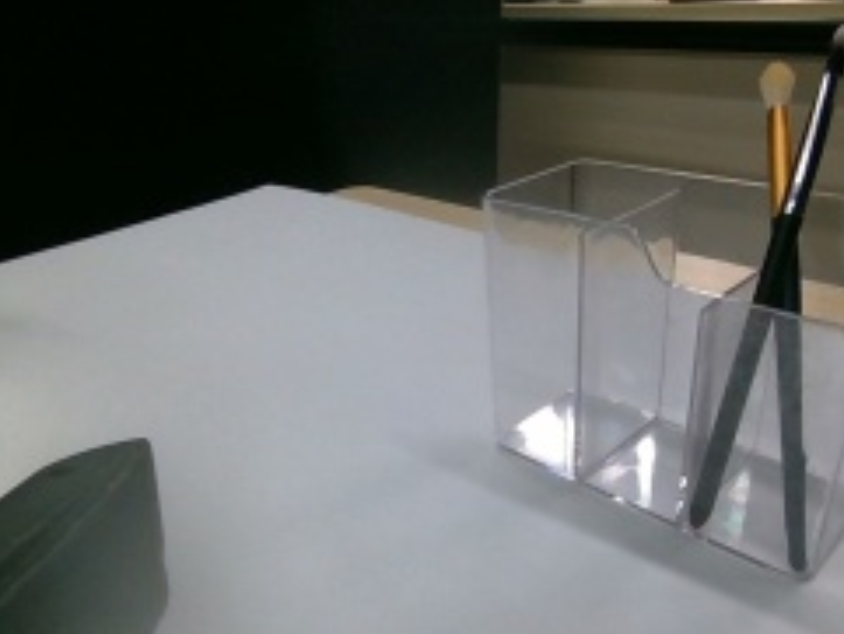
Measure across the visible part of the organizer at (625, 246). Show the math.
Actual size ≈ 11.4 cm
Opposite edges: (633, 505), (722, 181)
Apparent size = sqrt((722 - 633)^2 + (505 - 181)^2) = 336 px
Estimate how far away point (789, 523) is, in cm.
22.5
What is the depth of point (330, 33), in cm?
130.5
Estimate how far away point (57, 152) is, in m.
1.081
